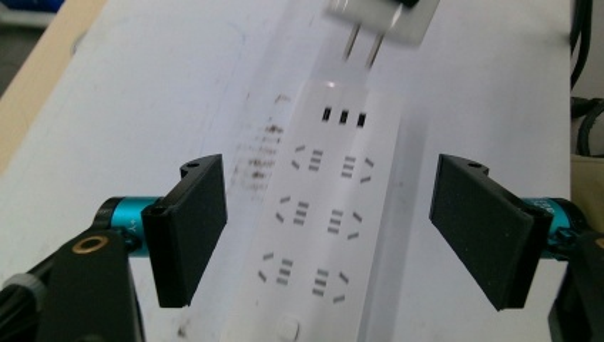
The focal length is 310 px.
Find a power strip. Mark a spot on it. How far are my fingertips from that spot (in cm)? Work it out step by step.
Where the fingertips would meet: pixel (328, 191), depth ≈ 11.4 cm
Power strip: pixel (305, 282), depth ≈ 20.6 cm
Ahead = object depth - fingertip depth = 20.6 - 11.4 = 9.2 cm
Right of the fingertips ≈ -0.7 cm
Down from the fingertips ≈ 6.7 cm
Distance = sqrt(ahead^2 + right^2 + down^2) = sqrt(9.2^2 + (-0.7)^2 + 6.7^2) = 11.4 cm
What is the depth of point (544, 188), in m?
0.233
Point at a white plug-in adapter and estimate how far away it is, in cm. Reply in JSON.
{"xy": [399, 20], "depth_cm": 19.1}
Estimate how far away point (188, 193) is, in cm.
8.3
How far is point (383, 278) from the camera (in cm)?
22.7
